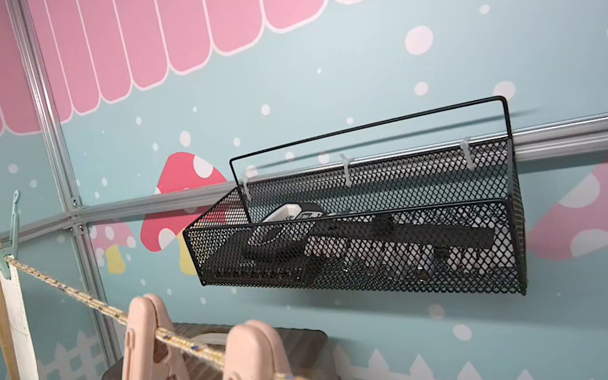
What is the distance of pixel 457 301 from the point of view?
0.575 m

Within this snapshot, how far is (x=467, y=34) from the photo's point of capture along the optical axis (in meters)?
0.509

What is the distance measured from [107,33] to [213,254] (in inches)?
20.49

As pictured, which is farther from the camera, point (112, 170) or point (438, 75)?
point (112, 170)

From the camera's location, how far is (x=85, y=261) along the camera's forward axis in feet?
2.932

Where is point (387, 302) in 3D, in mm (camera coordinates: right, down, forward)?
(114, 154, 614)

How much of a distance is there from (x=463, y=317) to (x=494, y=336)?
38 mm

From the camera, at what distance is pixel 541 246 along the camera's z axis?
0.522 m

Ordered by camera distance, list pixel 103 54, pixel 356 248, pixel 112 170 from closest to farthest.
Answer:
pixel 356 248
pixel 103 54
pixel 112 170

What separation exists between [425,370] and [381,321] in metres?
0.083

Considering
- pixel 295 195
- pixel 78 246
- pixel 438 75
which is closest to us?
pixel 438 75

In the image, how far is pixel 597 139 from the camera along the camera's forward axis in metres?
0.454

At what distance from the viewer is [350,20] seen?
0.558 meters

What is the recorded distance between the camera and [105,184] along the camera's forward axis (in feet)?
2.770

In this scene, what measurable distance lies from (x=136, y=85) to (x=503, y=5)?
23.47 inches

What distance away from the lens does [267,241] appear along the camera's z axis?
0.491m

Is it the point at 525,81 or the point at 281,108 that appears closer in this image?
the point at 525,81

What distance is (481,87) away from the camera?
51.3 cm

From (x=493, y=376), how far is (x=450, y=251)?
0.255 m

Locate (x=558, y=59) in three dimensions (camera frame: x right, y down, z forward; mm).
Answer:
(252, -124, 480)

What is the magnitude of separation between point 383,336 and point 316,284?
0.224 meters

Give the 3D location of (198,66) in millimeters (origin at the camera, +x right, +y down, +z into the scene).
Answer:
(-187, -201, 673)

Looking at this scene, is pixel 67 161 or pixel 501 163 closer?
pixel 501 163
